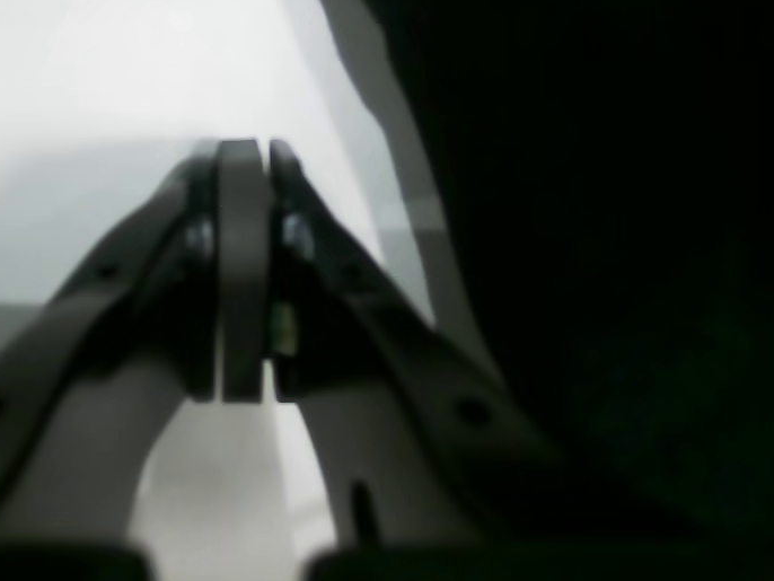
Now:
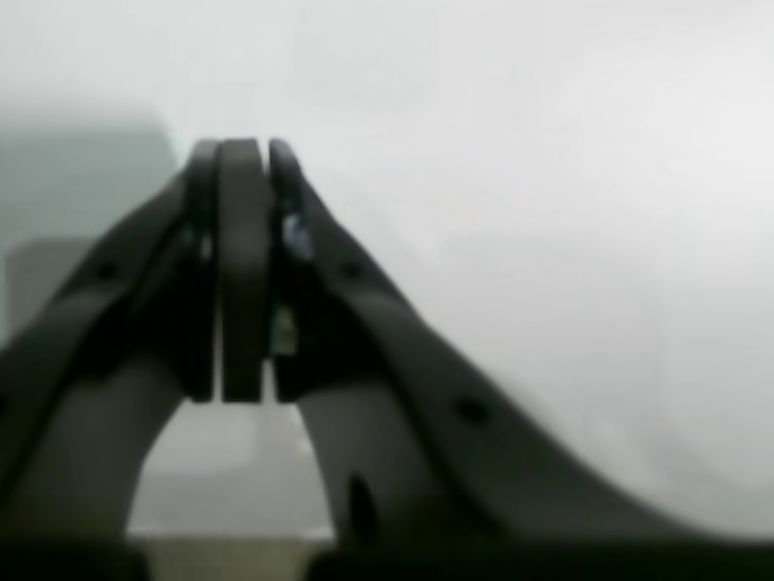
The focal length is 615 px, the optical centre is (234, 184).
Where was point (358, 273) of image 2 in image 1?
on the gripper
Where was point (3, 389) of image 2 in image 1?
on the gripper
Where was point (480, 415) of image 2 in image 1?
on the gripper
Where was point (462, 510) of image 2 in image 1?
on the gripper
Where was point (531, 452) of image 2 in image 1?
on the gripper
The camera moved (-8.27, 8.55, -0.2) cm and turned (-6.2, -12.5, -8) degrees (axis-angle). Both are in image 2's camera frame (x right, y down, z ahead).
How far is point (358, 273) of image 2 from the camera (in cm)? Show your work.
Match in image 1: it moves with the camera, so can't triangulate
Estimated depth ≈ 8.6 cm
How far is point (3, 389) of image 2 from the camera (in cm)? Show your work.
Match in image 1: it moves with the camera, so can't triangulate
Estimated depth ≈ 6.5 cm
